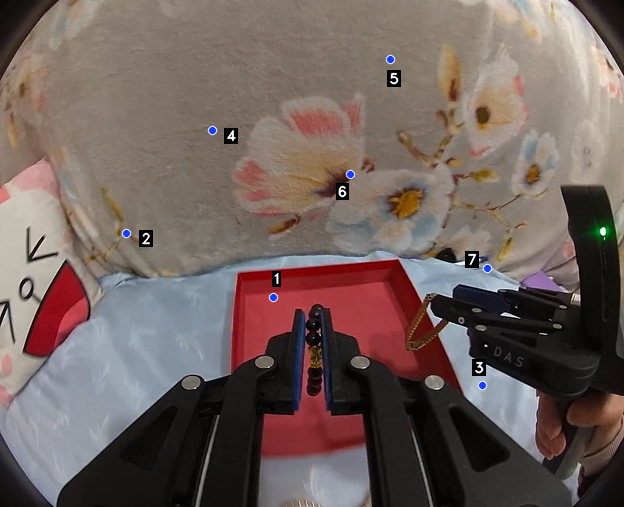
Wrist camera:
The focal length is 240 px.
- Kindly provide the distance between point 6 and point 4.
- 7.6 in.
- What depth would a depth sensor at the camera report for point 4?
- 9.8 in.
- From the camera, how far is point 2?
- 12.7 in.
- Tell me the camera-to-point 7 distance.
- 17.4 in.
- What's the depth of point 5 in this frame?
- 8.0 in.
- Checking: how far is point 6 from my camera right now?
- 12.6 in.
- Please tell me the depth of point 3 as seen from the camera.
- 9.5 in.
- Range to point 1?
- 13.8 in.
